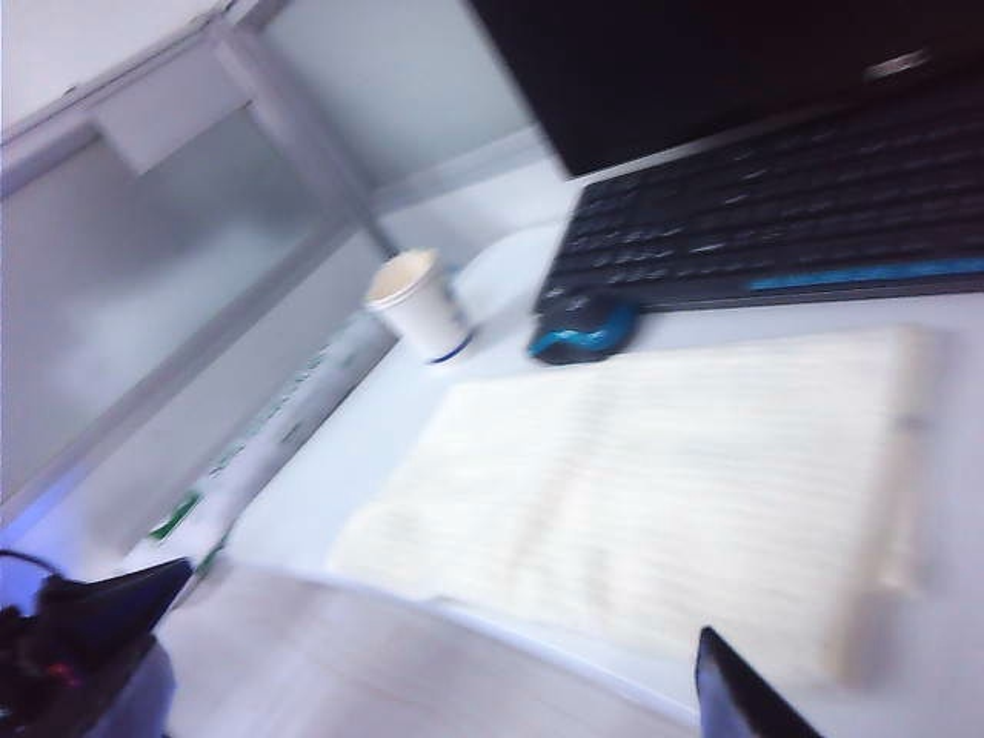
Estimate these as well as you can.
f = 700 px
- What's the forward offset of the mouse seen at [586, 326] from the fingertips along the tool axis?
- 15.2 inches
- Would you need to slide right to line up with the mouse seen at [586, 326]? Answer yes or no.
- yes
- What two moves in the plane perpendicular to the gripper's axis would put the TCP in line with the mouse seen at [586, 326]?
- right by 2.5 inches, down by 6.2 inches
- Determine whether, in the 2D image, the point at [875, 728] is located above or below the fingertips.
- below
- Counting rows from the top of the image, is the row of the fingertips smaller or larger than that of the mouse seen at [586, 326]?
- larger
